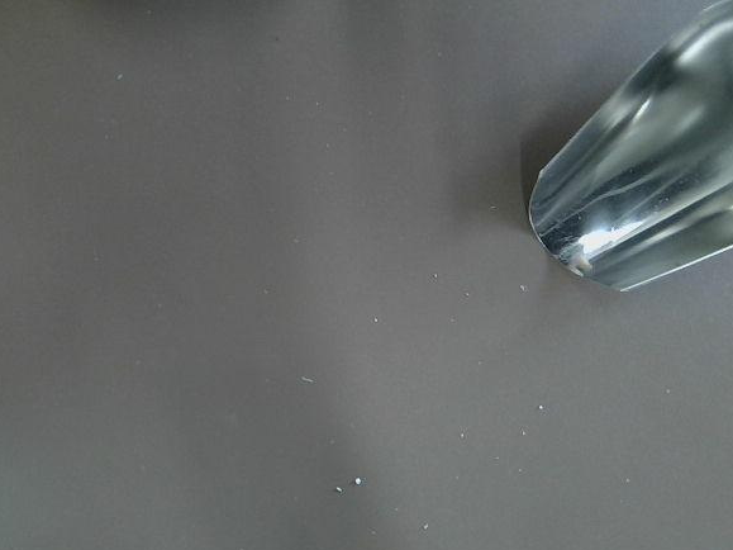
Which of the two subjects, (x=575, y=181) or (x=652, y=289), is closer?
(x=575, y=181)

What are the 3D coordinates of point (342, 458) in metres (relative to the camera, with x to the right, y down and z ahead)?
(-0.013, 0.096, 0.310)

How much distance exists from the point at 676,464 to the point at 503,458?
0.09 meters

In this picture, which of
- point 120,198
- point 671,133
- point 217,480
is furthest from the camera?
point 217,480

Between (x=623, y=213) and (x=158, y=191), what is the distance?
22.4 centimetres

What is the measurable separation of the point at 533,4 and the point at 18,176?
10.41 inches

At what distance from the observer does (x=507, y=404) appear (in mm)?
305

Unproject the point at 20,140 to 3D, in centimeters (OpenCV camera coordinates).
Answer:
(-17.0, -6.7, 28.4)

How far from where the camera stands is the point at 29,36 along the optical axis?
277 mm

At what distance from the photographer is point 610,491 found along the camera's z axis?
0.31 m

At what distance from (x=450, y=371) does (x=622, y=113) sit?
5.83 inches

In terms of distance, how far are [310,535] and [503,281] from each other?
16.9 centimetres

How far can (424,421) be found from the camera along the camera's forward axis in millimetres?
306

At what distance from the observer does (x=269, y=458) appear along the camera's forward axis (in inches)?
12.19

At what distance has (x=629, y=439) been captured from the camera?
30.7cm

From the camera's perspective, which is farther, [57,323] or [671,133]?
[57,323]

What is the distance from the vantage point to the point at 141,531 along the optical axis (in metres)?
0.32

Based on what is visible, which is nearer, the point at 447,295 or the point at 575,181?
the point at 575,181

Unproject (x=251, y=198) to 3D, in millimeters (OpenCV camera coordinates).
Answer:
(-57, -38, 289)

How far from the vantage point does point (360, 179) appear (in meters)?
0.29

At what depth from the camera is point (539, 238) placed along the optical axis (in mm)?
291

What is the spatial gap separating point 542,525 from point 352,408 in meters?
0.12

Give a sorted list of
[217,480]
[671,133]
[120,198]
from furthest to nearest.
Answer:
[217,480] > [120,198] > [671,133]
